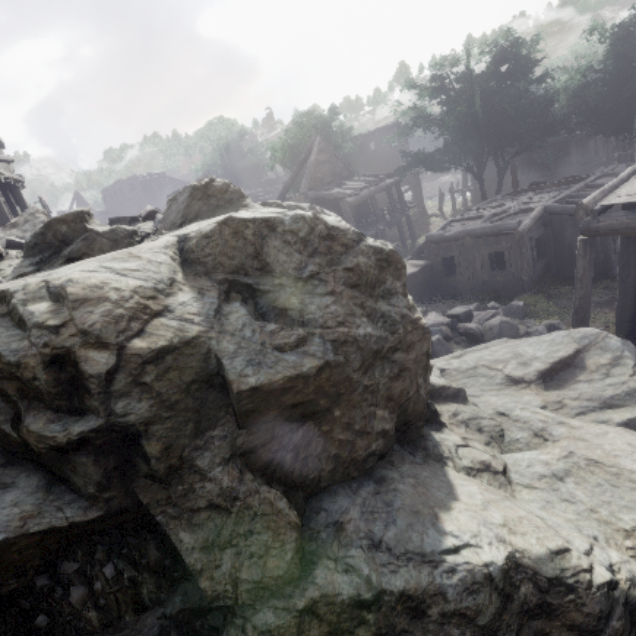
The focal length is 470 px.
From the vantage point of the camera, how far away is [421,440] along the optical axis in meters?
7.38

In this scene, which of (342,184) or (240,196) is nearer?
(240,196)

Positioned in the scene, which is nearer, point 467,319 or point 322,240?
point 322,240

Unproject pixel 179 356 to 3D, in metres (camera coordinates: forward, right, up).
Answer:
(4.44, -1.35, -0.38)

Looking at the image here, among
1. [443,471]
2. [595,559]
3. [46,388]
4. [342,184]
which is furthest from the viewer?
[342,184]

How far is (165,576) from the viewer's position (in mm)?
4699

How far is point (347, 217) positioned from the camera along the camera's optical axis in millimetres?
27858

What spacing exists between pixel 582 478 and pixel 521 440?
4.67 ft

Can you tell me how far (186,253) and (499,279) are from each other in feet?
60.0

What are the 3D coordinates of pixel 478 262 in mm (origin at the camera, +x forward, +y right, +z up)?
(21748, 7149, 2393)

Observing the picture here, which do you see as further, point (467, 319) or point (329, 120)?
point (329, 120)

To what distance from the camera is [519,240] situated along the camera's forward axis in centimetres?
2020

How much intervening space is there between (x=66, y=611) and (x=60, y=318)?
116 inches

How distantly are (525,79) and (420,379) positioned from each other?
34.7 meters

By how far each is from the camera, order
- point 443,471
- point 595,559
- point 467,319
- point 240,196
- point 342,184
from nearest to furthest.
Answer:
point 595,559, point 443,471, point 240,196, point 467,319, point 342,184

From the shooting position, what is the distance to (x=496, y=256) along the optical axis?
76.6ft

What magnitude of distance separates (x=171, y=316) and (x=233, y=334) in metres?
0.64

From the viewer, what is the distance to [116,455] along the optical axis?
4220 mm

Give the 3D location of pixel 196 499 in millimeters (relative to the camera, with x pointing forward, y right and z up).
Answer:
(4471, -1217, -1819)

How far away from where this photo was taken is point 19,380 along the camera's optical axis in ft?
13.5

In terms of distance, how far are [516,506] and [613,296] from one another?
15531 millimetres

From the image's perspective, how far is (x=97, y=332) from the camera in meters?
4.04

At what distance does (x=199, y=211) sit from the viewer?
7.03 metres
